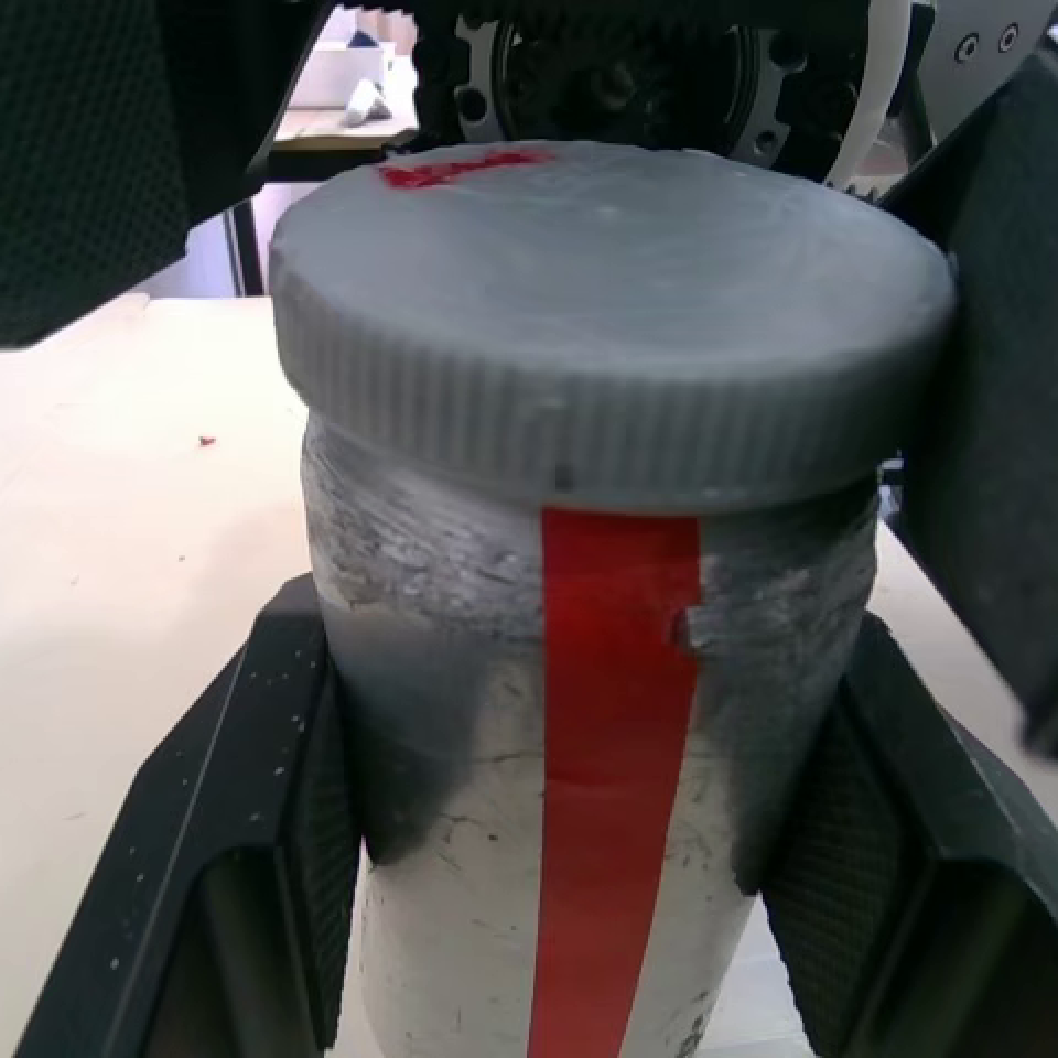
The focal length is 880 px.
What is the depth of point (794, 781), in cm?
6.9
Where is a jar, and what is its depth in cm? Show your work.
Location: (444, 884)
Edge pixels: (318, 599), (867, 599)
Span in the image = 867 - 318 = 549 px
Real span ≈ 4.1 cm
Distance from the camera = focal length × real span / span in the image = 880 × 4.1 / 549 = 6.6 cm
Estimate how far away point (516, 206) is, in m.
0.067
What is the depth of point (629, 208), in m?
0.067
